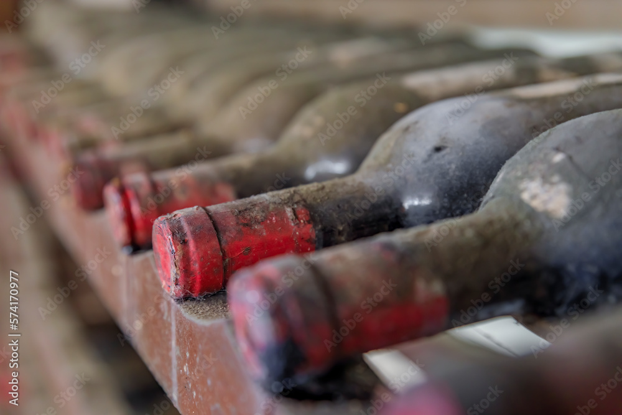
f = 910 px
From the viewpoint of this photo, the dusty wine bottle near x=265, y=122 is 48.7 cm away.
